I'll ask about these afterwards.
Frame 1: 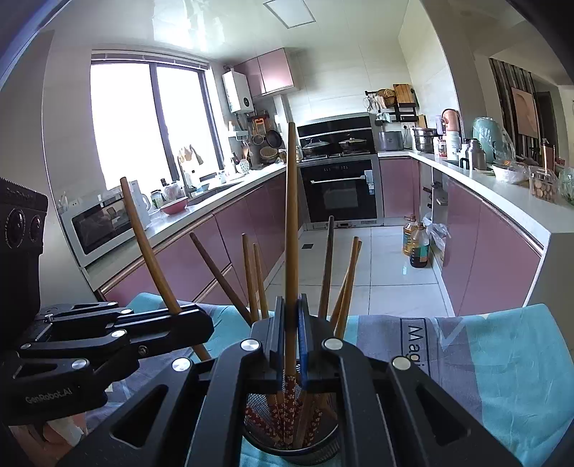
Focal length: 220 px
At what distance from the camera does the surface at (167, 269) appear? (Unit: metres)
The surface at (167, 269) sits about 0.8 m away.

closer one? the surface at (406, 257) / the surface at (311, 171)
The surface at (406, 257) is closer.

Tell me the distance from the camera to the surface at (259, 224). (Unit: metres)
Roughly 1.6 m from the viewpoint.

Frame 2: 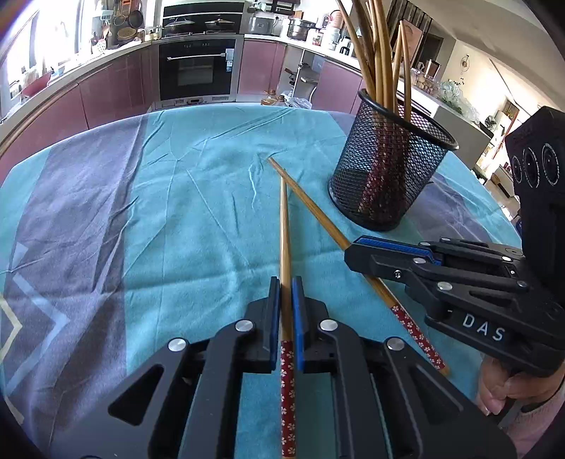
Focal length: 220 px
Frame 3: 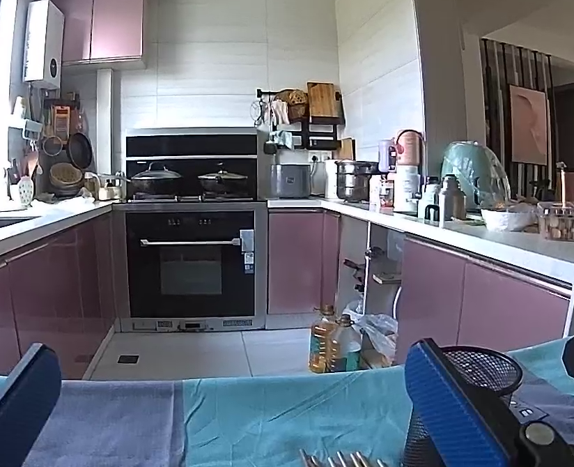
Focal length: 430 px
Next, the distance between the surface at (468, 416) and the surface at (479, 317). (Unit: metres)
My estimate is 1.1 m.

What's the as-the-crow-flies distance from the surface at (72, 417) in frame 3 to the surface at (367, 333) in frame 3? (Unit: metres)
Somewhere around 1.6 m.

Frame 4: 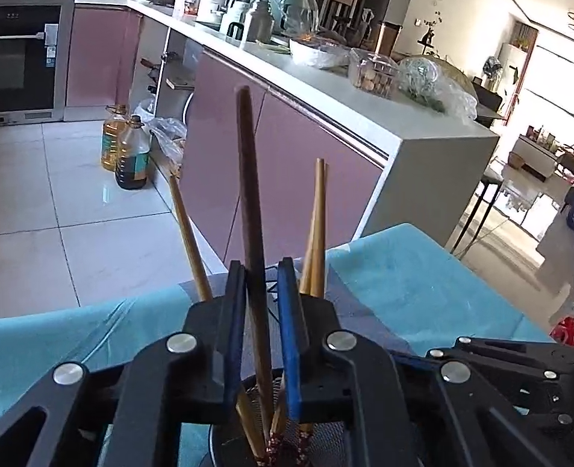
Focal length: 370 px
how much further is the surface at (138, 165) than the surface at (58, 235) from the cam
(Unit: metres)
0.4 m, approximately.

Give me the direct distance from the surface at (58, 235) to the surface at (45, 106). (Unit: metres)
Looks like 1.1 m.

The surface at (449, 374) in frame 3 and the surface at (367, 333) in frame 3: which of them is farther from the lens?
The surface at (367, 333) in frame 3, I'd say.

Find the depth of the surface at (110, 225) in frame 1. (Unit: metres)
The camera is 0.7 m from the surface at (110, 225) in frame 1.

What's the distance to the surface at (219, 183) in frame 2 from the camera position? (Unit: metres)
0.2 m, roughly.

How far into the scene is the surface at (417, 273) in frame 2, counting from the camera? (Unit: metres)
It's roughly 0.1 m from the lens.

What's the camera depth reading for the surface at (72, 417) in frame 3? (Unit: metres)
It's roughly 0.3 m from the lens.

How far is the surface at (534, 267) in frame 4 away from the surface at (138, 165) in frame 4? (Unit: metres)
My estimate is 2.9 m.

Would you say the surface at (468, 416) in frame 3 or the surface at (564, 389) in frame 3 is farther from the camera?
The surface at (564, 389) in frame 3 is the more distant one.

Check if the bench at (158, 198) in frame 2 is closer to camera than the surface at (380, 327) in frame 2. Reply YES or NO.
NO

